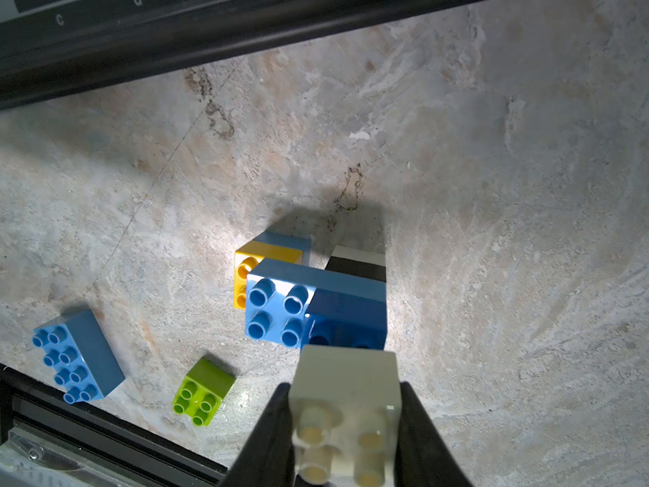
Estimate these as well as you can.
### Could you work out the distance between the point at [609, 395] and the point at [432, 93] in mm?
231

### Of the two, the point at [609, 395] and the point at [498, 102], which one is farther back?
point at [609, 395]

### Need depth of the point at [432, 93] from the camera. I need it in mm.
145

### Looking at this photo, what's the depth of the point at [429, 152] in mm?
154

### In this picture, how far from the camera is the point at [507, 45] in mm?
133

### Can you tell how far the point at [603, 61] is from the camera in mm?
129

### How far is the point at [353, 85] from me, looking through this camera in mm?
150

